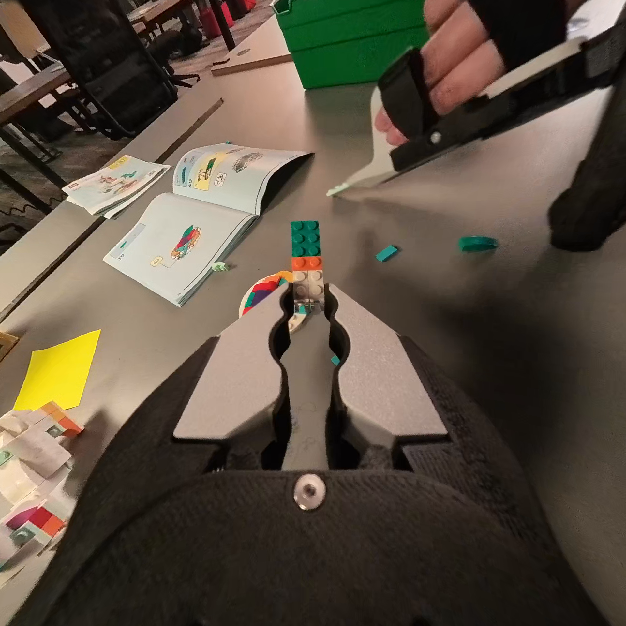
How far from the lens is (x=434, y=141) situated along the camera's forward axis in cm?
15.9

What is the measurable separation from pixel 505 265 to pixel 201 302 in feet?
0.81

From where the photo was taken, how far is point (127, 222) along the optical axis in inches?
14.34

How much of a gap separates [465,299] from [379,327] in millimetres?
111

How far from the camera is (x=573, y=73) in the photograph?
4.68 inches

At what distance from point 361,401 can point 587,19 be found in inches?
20.99

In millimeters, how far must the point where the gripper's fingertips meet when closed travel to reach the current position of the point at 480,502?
118

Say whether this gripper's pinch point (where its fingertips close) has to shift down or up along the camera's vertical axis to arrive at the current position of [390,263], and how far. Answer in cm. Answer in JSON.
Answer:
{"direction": "up", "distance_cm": 2.4}

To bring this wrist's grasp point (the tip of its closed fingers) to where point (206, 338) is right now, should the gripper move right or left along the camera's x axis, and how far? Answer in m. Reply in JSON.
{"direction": "left", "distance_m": 0.091}

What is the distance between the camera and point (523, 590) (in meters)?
0.04

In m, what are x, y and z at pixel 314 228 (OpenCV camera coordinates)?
(0.001, -0.048, 0.148)

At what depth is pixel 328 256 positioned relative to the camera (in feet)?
0.76

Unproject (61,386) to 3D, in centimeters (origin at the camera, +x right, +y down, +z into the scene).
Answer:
(-22.9, 6.7, 23.9)

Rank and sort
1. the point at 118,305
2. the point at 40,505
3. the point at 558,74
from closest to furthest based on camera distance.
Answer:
the point at 558,74, the point at 40,505, the point at 118,305

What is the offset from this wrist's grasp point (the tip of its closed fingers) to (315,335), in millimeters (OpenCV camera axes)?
(1, 32, 44)

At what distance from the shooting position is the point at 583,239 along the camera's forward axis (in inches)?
5.91

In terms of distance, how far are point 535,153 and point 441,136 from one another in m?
0.14

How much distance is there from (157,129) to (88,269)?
380 millimetres

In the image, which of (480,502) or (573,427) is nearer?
(480,502)

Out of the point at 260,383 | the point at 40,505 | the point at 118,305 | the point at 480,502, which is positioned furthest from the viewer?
the point at 118,305

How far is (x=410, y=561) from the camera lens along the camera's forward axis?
42 millimetres

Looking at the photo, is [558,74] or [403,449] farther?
[558,74]

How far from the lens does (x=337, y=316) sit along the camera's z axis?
10.7cm

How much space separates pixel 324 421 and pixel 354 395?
10.0cm

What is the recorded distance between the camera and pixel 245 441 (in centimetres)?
6.4

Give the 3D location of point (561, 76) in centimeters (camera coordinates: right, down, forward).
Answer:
(11.3, -10.8, 11.9)
